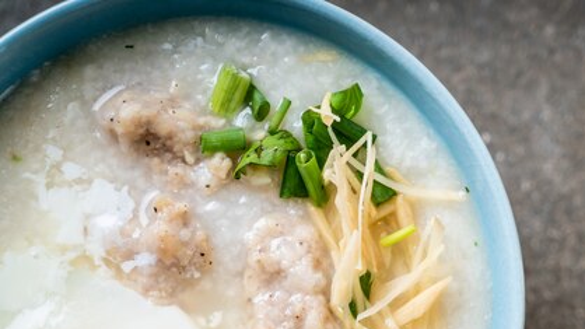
Measured in 3D, the distance from pixel (28, 51) to the sliced green onion seen at (268, 151) is 7.2cm.
Checking pixel (98, 163) against pixel (500, 111), the farther from the camera turns out to be pixel (500, 111).
In camera coordinates, the sliced green onion seen at (268, 151) has a depth of 42.7cm.
The estimated depth of pixel (28, 51) from the camera is 42.5cm.
Looking through the camera, pixel (547, 286) is about 53.4cm away.
